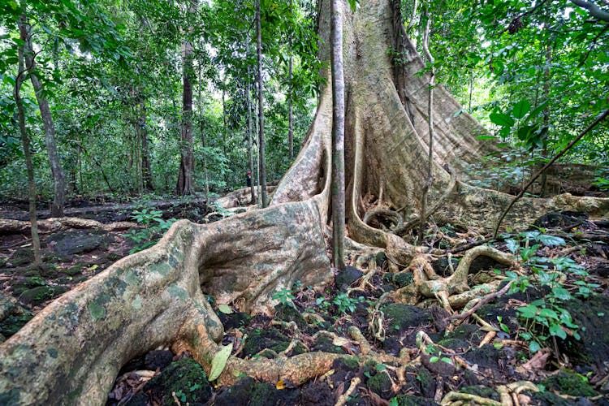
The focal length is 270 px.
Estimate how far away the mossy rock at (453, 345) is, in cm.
209.0
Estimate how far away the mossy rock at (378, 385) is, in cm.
163.9
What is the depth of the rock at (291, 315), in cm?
275.2
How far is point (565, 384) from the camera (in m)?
1.50
